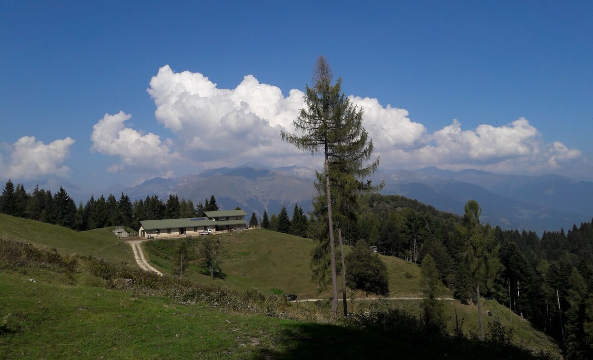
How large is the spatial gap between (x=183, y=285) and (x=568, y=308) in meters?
63.6

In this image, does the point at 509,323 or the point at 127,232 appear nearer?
the point at 509,323

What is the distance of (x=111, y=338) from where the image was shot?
9.76m

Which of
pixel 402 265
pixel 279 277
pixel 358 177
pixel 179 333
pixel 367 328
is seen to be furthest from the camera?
pixel 402 265

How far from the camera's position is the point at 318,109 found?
63.4ft

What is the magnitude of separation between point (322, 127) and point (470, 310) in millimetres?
48340

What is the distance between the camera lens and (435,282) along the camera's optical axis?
35938 mm

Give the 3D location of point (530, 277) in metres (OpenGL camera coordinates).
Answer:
(51.30, -21.32, -69.75)

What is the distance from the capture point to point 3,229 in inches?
1431

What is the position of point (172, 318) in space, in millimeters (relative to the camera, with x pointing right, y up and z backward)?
(-4677, -5217, -12008)

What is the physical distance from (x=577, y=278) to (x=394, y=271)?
3050 centimetres

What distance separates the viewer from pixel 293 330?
11516 millimetres

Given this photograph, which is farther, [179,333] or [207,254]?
[207,254]

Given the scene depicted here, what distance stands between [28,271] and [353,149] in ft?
64.2

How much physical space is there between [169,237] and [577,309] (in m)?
72.0

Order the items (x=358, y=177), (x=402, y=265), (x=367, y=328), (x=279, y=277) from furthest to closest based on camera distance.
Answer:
1. (x=402, y=265)
2. (x=279, y=277)
3. (x=358, y=177)
4. (x=367, y=328)

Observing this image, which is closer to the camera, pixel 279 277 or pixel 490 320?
pixel 490 320

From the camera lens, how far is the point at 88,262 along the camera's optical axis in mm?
24000

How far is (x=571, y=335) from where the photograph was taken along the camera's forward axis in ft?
143

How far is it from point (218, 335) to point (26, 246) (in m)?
21.6

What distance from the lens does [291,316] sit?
1473cm

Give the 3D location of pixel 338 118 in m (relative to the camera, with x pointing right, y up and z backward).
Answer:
(2.56, 3.75, -19.41)

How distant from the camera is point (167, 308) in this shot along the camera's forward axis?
521 inches
